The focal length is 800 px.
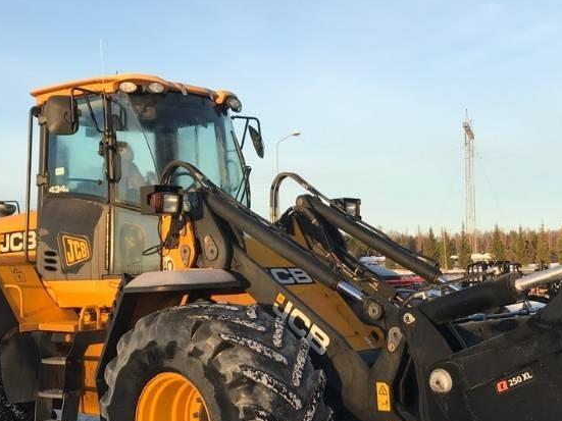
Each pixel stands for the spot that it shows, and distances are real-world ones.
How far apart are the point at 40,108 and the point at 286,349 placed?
10.3ft

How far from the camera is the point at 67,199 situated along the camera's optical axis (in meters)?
6.04

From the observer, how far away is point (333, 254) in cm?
531

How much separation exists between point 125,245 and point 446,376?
9.24 ft

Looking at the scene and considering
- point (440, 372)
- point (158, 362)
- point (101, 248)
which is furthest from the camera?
point (101, 248)

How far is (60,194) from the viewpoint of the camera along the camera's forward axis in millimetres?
6096

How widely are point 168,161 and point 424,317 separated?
2.53 m

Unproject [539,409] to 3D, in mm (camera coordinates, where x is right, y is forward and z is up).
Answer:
(1108, 3346, -853)

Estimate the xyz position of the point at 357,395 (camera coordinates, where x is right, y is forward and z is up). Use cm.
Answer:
(43, 440, -103)

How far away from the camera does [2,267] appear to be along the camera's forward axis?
6.20m

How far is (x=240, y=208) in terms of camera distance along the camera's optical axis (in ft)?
16.6

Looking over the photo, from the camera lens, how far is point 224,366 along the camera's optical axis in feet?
13.5

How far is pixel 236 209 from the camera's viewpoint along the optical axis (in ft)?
16.5

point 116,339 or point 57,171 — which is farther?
point 57,171

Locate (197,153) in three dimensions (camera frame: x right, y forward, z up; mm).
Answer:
(-605, 5919, 409)

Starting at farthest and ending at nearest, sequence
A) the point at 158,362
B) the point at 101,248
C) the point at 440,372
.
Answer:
the point at 101,248 > the point at 158,362 > the point at 440,372

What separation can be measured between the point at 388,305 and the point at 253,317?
2.39 feet

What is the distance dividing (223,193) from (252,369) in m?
1.62

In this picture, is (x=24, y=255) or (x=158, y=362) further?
(x=24, y=255)

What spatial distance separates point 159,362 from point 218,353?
48 cm

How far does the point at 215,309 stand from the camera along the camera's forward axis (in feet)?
14.4

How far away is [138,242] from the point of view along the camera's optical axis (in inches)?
222

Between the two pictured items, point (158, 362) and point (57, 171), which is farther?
point (57, 171)
